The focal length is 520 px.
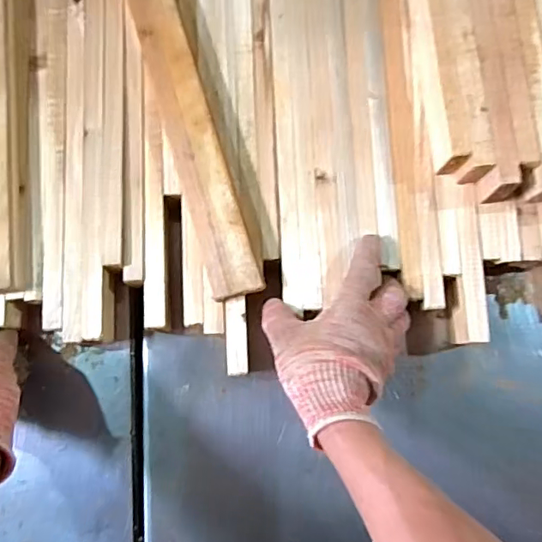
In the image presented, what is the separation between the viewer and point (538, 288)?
0.548m

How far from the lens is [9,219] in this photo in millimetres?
482

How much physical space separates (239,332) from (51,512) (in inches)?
10.13

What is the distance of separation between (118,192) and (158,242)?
6.2 cm

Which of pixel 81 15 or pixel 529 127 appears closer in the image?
pixel 529 127

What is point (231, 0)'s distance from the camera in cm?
54.4

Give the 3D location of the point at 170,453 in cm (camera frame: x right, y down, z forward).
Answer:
(-10.1, 18.1, 51.0)

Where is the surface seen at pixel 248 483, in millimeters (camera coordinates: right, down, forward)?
(-23, 209, 509)

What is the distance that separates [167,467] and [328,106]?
1.286 ft

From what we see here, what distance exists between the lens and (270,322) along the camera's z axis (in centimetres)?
47.4

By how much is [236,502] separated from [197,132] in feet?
1.183

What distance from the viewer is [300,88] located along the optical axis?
1.739 ft

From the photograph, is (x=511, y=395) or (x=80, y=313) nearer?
(x=80, y=313)

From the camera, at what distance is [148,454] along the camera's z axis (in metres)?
0.512

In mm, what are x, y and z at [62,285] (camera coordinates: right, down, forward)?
(-199, 14, 486)

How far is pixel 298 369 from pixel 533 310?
10.48 inches

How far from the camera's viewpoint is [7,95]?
0.504m

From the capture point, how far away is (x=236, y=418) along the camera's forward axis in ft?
1.702

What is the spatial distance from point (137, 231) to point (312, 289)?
176 millimetres

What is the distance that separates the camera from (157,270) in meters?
0.498
